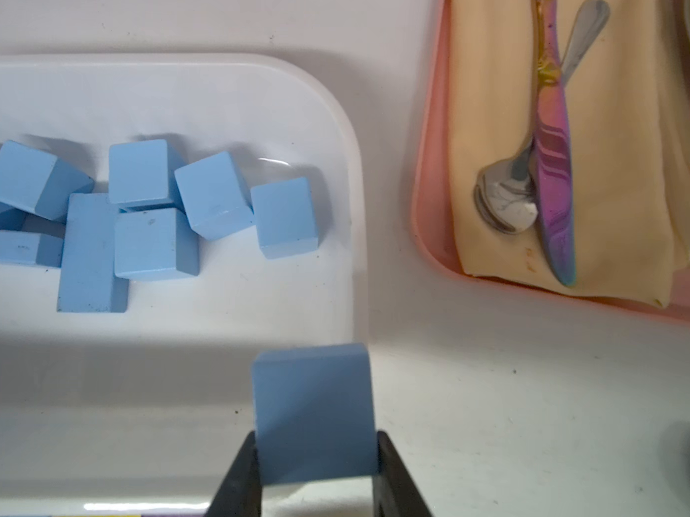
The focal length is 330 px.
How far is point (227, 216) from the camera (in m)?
0.170
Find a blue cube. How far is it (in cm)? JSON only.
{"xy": [212, 185], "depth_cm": 16.7}
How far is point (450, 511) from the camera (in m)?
0.173
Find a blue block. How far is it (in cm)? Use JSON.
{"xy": [311, 383], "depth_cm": 8.5}
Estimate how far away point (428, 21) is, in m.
0.218
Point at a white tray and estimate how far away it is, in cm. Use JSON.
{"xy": [13, 408], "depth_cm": 17.9}
